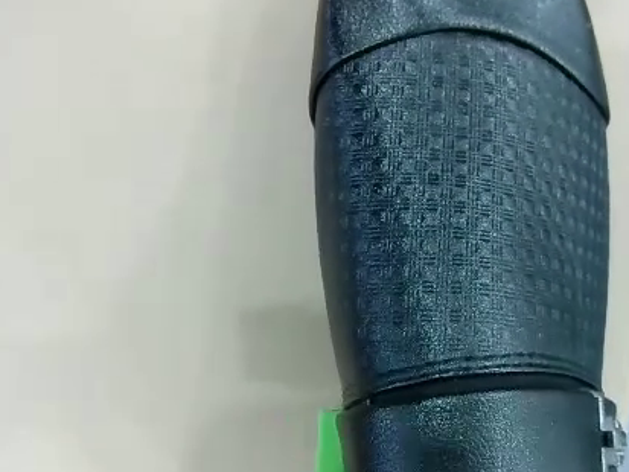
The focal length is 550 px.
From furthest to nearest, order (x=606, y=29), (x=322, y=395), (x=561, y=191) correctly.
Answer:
1. (x=322, y=395)
2. (x=606, y=29)
3. (x=561, y=191)

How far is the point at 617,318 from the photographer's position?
181mm

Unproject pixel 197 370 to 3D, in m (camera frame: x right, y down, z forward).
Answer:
(-0.042, 0.047, 0.188)

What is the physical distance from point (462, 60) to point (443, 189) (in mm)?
27

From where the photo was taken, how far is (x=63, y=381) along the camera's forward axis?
189 millimetres

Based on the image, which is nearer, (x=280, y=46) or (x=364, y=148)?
(x=364, y=148)

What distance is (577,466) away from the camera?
3.55 inches

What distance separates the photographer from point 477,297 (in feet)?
0.324

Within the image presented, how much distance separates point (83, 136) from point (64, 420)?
11.1 centimetres

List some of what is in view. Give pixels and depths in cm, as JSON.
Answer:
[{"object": "black shoe", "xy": [463, 264], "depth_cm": 10.0}]

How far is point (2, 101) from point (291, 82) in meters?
0.096

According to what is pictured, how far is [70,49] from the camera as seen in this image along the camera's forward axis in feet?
0.510

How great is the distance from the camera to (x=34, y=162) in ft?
0.543

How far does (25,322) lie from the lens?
0.182m

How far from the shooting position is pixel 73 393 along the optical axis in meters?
0.191

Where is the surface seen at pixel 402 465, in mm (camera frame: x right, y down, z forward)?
(16, 42, 95)

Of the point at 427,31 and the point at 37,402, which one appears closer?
the point at 427,31

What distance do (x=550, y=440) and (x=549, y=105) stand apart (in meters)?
0.067
